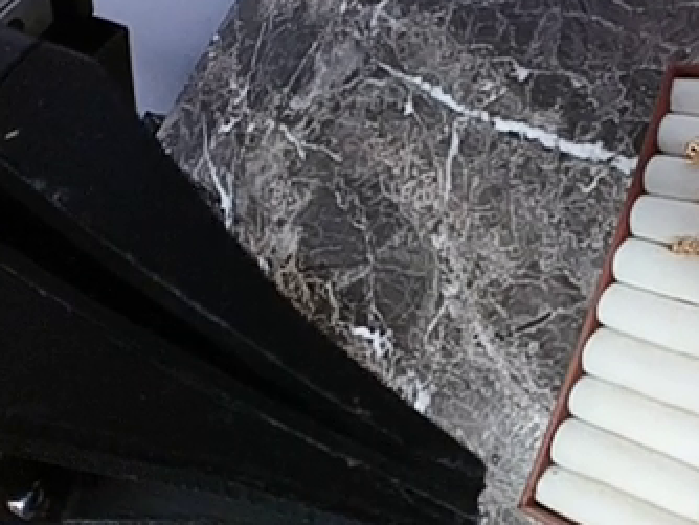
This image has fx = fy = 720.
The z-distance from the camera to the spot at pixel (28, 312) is 0.07 meters.
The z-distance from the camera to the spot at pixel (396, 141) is 0.35 meters.
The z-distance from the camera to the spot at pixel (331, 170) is 0.39 meters.
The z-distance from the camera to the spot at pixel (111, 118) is 0.08 meters.
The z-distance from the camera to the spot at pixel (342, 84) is 0.41 meters.
